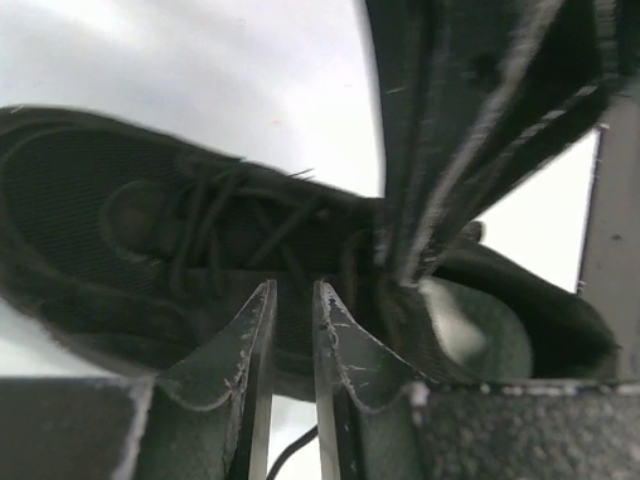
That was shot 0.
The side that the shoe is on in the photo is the left.
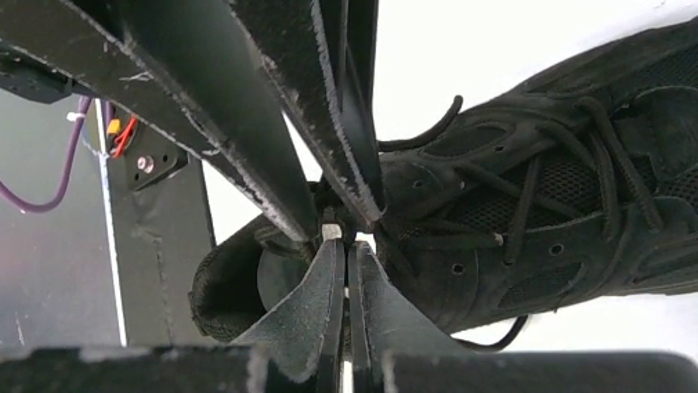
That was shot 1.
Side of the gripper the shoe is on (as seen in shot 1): right
